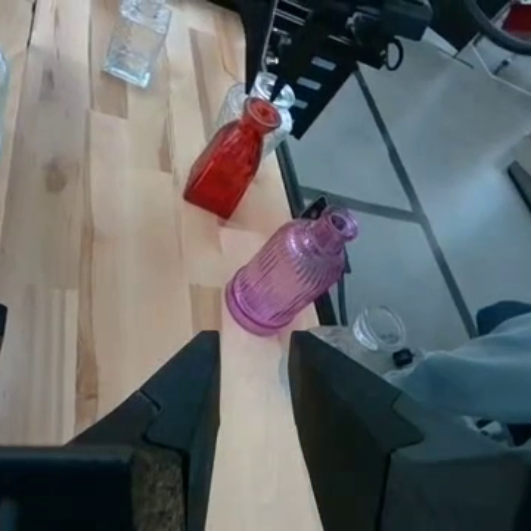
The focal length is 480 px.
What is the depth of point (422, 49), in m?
3.708
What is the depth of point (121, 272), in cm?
39.7
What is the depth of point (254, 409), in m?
0.383
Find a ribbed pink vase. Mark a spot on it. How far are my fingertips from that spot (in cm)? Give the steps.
Where the fingertips would meet: pixel (261, 353), depth ~ 11.0 cm
Ribbed pink vase: pixel (294, 270), depth ~ 36.2 cm
Ahead = object depth - fingertip depth = 36.2 - 11.0 = 25.2 cm
Right of the fingertips ~ 4.8 cm
Down from the fingertips ~ -1.8 cm
Total distance = sqrt(ahead**2 + right**2 + down**2) = sqrt(25.2**2 + 4.8**2 + (-1.8)**2) = 25.7 cm
